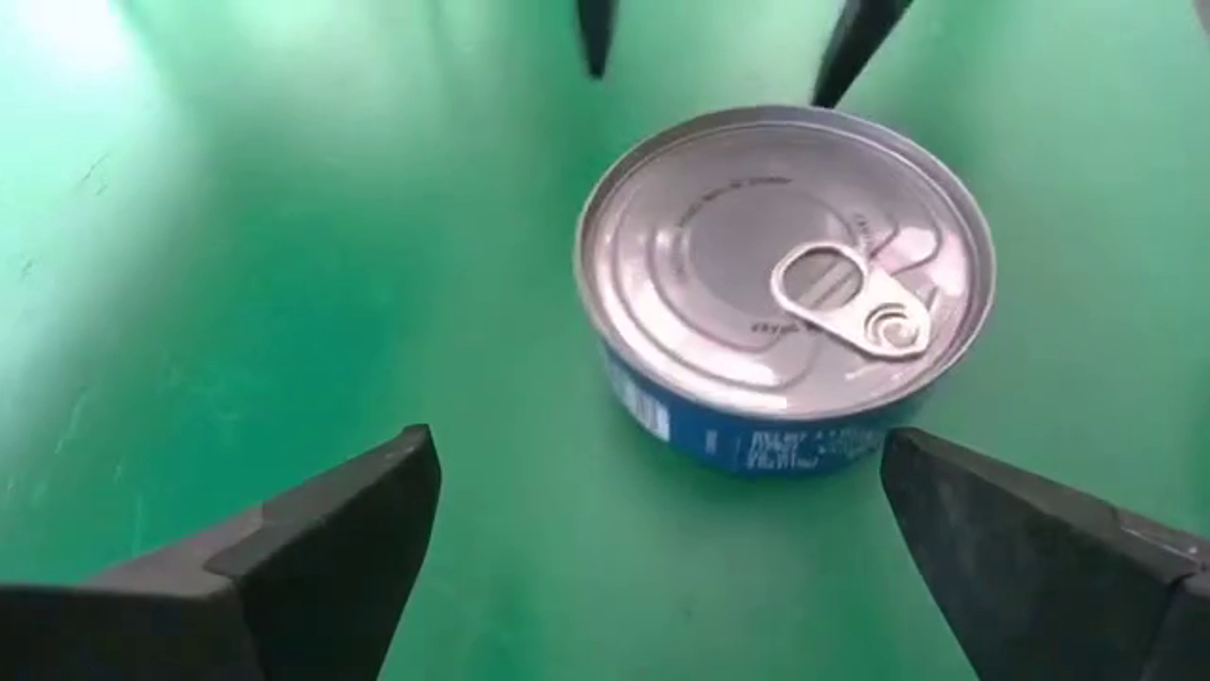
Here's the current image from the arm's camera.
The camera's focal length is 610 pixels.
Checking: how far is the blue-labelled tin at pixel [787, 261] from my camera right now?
12.4 centimeters
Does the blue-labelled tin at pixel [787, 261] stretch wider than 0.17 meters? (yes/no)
No
